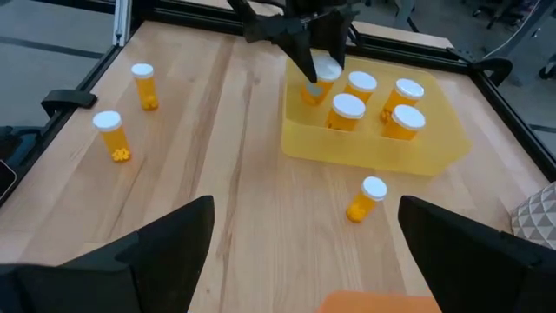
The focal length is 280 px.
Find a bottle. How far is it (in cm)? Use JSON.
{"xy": [107, 120], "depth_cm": 29.6}
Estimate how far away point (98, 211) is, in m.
0.294
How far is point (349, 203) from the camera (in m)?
0.356
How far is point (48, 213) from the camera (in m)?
0.284
